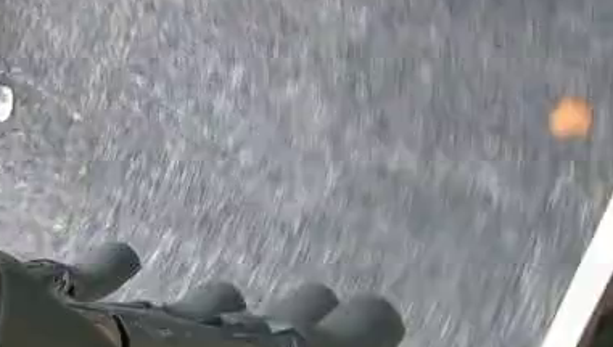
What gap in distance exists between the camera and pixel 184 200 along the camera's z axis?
2.710 feet

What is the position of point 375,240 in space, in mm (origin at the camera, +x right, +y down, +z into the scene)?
(65, 64, 704)

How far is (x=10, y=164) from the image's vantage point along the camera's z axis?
979 millimetres

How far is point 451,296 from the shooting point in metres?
0.666

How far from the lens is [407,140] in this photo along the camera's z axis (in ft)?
2.270

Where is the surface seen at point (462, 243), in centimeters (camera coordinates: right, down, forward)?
(13.9, 6.2, 66.4)

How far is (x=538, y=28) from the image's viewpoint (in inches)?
25.13

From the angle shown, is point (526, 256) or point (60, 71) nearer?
point (526, 256)

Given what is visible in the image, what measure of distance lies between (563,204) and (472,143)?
93 mm

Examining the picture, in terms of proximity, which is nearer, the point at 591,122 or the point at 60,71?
the point at 591,122

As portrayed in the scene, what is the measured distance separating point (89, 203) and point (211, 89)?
24.2 cm

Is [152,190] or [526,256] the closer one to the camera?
[526,256]

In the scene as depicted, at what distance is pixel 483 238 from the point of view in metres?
0.654

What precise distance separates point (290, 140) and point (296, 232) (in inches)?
3.86

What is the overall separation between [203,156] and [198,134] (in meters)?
0.028

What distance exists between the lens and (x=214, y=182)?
2.643ft

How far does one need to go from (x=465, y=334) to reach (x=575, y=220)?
13.9 centimetres

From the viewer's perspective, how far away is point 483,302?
0.652 meters

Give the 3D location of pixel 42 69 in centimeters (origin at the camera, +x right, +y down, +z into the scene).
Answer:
(-37.8, -14.8, 95.1)

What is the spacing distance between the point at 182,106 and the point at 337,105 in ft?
0.682

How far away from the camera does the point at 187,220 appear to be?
0.823 m
